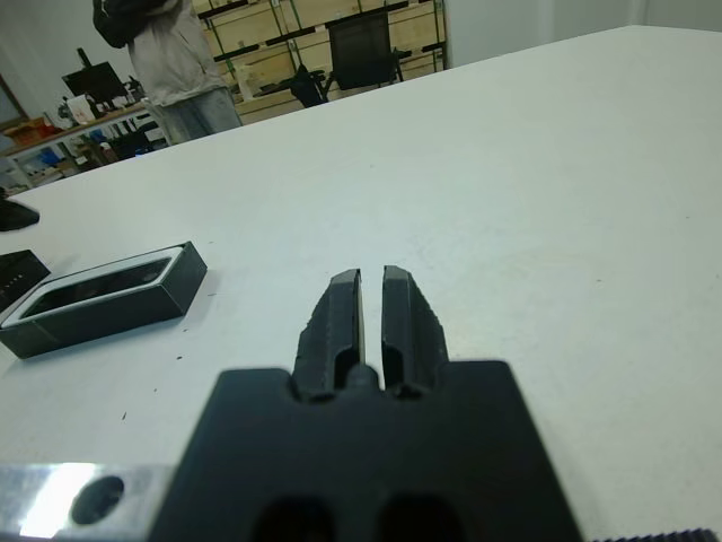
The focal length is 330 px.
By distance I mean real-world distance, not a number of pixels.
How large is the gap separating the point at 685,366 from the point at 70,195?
2.410 feet

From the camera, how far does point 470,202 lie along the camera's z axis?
0.744 ft

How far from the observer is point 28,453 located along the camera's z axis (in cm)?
13.2

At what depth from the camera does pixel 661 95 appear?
316 mm

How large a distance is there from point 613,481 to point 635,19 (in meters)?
3.012

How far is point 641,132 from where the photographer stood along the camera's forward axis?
0.855 feet

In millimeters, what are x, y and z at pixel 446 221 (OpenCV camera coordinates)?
(47, -43, 213)

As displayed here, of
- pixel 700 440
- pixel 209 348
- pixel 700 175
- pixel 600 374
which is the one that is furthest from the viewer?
pixel 700 175

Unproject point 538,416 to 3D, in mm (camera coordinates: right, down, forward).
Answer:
(51, 39, 103)

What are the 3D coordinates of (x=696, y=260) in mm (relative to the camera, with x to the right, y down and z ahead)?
(140, -13, 142)

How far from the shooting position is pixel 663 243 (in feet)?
0.510

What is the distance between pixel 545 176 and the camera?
23.5 centimetres

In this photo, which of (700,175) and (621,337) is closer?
(621,337)

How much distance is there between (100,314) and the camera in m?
0.181

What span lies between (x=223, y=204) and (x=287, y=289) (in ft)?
0.620

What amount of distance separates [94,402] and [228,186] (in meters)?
0.280

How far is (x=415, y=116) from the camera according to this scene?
0.432 m

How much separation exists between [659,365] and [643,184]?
147mm

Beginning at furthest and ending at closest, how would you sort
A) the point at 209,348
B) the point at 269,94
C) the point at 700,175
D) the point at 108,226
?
the point at 269,94
the point at 108,226
the point at 700,175
the point at 209,348

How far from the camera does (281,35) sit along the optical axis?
7.777ft

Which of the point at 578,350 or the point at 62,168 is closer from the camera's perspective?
the point at 578,350

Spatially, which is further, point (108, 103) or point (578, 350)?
point (108, 103)

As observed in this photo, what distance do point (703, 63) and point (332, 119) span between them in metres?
0.479
